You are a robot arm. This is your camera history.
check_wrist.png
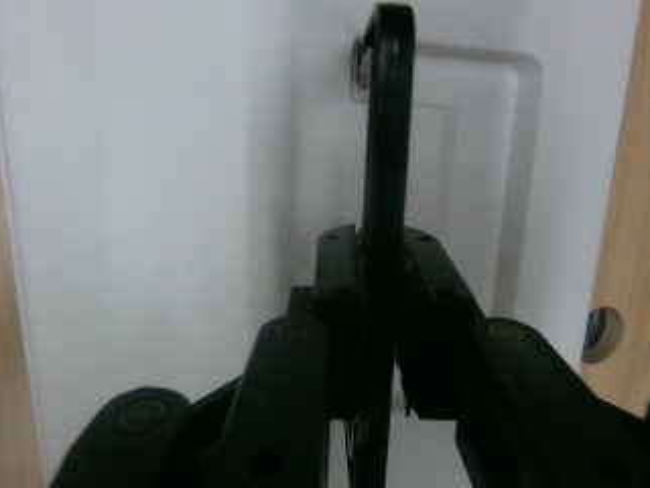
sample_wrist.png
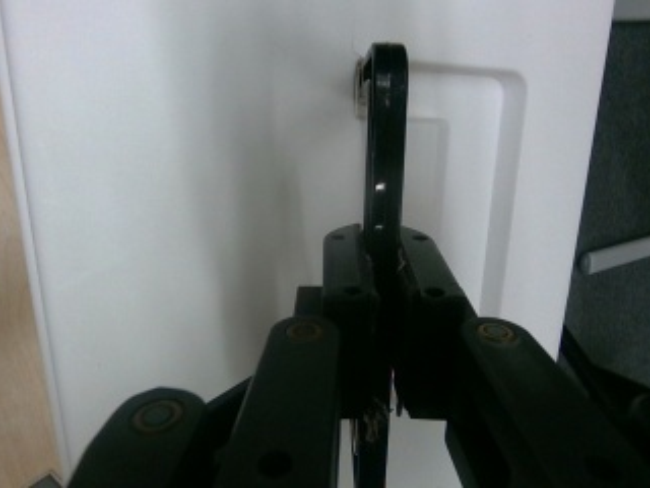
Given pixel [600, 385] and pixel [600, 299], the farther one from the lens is pixel [600, 299].
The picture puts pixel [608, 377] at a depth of 120.9 centimetres.
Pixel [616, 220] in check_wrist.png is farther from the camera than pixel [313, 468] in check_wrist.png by 28.0 centimetres.
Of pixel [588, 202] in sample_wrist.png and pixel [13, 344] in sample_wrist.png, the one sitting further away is pixel [588, 202] in sample_wrist.png.
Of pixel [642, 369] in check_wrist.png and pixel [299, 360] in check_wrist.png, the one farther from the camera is pixel [642, 369] in check_wrist.png.
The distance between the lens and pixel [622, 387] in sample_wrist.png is 117.7 centimetres.
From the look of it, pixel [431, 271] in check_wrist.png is 8.6 centimetres from the camera.
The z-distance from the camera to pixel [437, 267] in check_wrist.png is 8.8 centimetres.
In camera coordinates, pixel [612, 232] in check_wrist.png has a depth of 33.0 centimetres.
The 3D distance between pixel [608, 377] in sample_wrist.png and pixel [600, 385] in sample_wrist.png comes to 4.3 centimetres.
